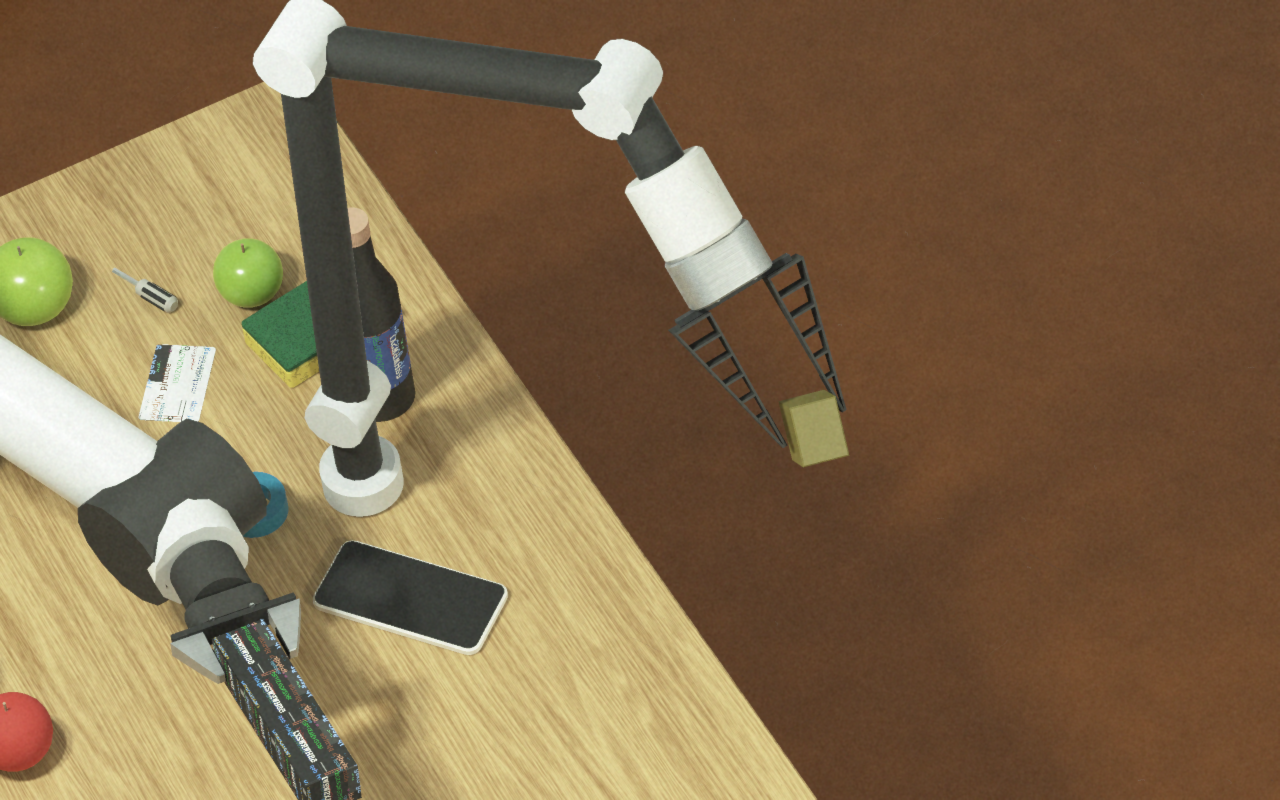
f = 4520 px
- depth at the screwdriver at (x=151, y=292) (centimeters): 403
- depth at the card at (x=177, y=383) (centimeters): 398
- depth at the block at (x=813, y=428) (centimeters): 353
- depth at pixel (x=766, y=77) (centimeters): 522
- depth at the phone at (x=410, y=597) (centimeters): 381
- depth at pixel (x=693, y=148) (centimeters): 352
